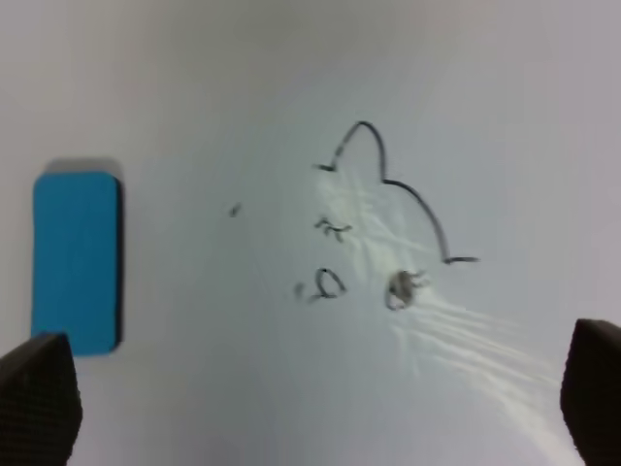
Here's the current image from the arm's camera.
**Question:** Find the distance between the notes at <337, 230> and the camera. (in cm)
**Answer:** 34.7 cm

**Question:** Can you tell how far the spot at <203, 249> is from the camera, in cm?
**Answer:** 34.6 cm

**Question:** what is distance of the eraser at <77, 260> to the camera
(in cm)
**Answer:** 34.0 cm

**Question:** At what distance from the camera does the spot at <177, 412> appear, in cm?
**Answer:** 33.5 cm

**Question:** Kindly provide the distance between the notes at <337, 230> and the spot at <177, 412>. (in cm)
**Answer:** 13.7 cm

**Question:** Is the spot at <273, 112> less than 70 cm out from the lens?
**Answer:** Yes

